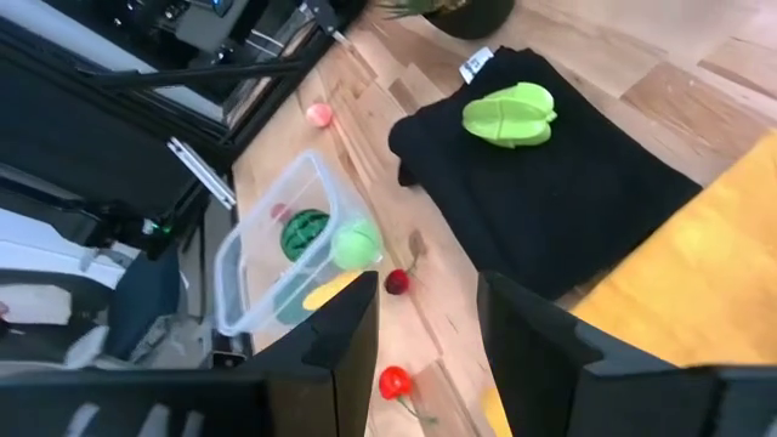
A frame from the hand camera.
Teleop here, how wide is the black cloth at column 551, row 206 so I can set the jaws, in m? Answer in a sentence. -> It's about 0.140 meters across.
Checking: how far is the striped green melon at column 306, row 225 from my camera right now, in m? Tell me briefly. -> Somewhere near 0.390 meters.
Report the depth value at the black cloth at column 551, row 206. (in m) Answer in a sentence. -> That's 0.280 meters.
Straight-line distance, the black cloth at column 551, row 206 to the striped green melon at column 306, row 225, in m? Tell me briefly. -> approx 0.228 meters
